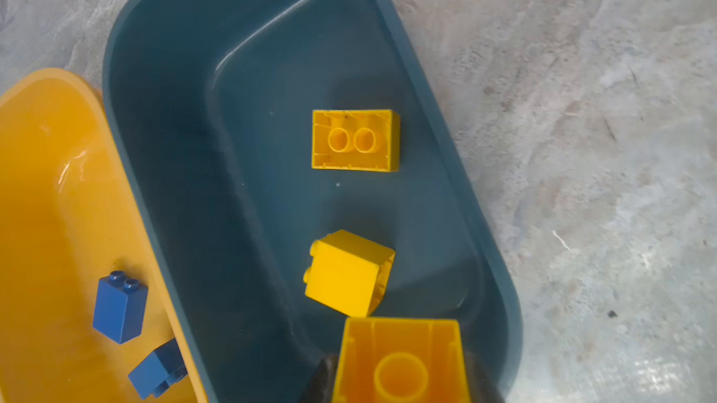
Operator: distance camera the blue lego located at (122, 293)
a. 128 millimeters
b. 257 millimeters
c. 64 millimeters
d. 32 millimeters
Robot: b
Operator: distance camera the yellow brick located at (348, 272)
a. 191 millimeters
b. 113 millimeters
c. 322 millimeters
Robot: a
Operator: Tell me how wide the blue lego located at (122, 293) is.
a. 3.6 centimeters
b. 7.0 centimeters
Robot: a
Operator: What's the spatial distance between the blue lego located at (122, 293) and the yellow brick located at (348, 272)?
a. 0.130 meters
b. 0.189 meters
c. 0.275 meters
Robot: b
